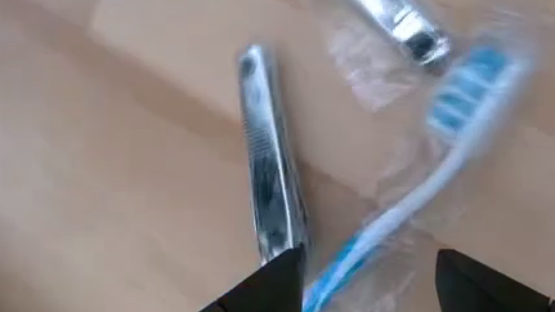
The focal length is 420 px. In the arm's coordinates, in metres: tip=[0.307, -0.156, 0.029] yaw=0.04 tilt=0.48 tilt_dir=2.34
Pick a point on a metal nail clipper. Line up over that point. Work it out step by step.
Metal nail clipper: pixel (281, 219)
Where the gripper would land: (398, 254)
Gap right in the picture ~ -0.039 m
Gap up in the picture ~ 0.013 m
Picture right, in the arm's axes = (cos(yaw), sin(yaw)) = (cos(0.04), sin(0.04)) = (0.999, 0.040)
Picture up, in the arm's axes = (-sin(yaw), cos(yaw)) = (-0.040, 0.999)
Move = gap right * picture right + gap up * picture up = -0.039 * (0.999, 0.040) + 0.013 * (-0.040, 0.999) = (-0.039, 0.011) m
New position = tip + move = (0.307, -0.156) + (-0.039, 0.011) = (0.268, -0.145) m
Length of the move = sqrt((-0.039)**2 + 0.011**2) = 0.041 m
Lined up already (within 0.02 m)? 0.041 >= 0.02, so no
